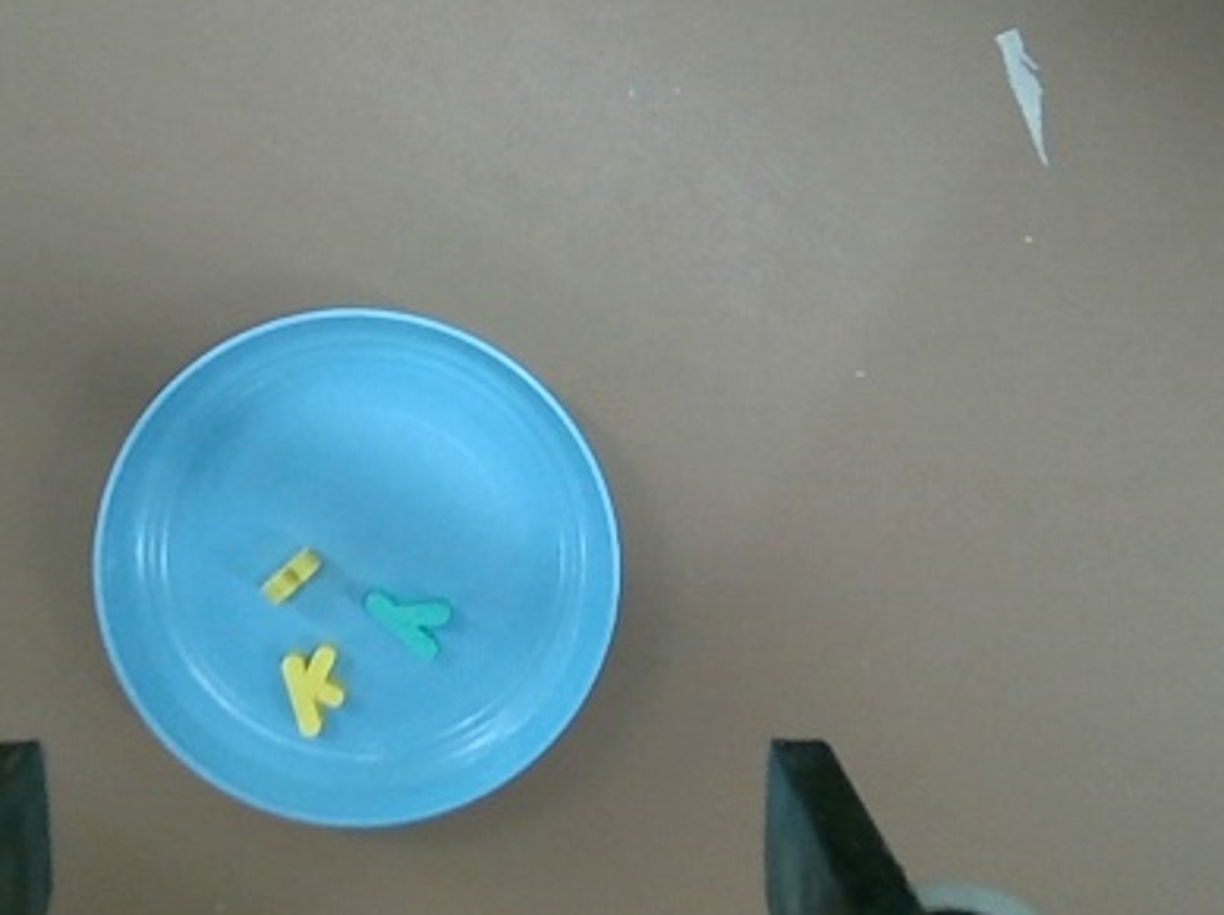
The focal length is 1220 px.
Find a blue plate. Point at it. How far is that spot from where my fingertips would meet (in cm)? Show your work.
Where the fingertips would meet: pixel (411, 767), depth ≈ 16.4 cm
Blue plate: pixel (363, 435), depth ≈ 47.3 cm
Ahead = object depth - fingertip depth = 47.3 - 16.4 = 30.9 cm
Right of the fingertips ≈ -3.8 cm
Down from the fingertips ≈ -1.2 cm
Distance = √(ahead² + right² + down²) = √(30.9² + (-3.8)² + (-1.2)²) = 31.2 cm
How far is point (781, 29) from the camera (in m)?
0.474
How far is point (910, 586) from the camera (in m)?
0.486
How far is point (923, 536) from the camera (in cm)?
48.5
